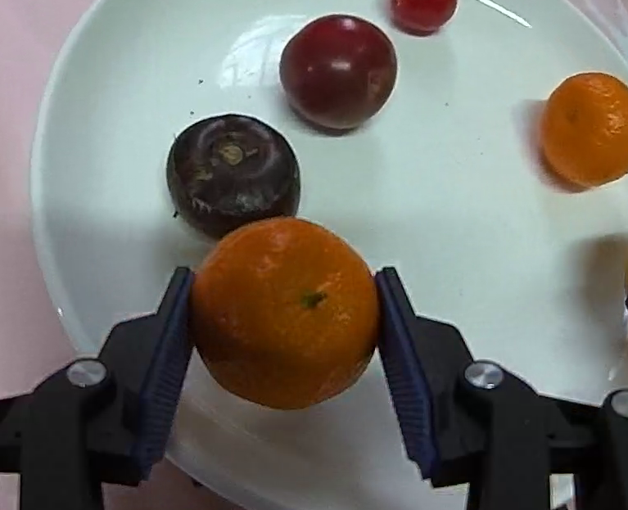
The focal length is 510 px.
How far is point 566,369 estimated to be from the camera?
6.62 inches

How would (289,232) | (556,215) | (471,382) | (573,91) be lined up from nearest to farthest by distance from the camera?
(471,382)
(289,232)
(573,91)
(556,215)

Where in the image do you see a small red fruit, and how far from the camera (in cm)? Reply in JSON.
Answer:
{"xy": [422, 0], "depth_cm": 19.4}

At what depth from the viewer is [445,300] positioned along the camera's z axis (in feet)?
0.560

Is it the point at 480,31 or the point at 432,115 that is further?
the point at 480,31

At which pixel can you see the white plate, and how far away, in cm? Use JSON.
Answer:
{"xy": [448, 221], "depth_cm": 18.2}

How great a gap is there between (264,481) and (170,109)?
0.128 meters

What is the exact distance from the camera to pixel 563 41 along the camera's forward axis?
0.213 m

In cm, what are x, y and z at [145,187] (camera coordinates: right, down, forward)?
(-5.6, -2.1, 15.9)

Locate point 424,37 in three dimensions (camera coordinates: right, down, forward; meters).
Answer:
(0.052, -0.098, 0.212)

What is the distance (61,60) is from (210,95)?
5.8 centimetres

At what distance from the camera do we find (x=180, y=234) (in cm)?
15.8

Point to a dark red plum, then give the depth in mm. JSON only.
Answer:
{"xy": [337, 74], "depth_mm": 156}

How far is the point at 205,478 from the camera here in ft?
0.363

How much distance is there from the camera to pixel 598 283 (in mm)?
183

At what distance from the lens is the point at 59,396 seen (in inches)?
2.88

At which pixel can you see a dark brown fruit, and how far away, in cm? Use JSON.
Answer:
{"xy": [233, 175], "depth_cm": 14.6}

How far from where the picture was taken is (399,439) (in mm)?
149

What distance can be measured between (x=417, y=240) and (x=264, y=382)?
90mm

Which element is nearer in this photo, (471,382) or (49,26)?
(471,382)

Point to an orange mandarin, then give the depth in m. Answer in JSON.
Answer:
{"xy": [286, 311], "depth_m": 0.102}

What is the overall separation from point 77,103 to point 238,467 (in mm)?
119
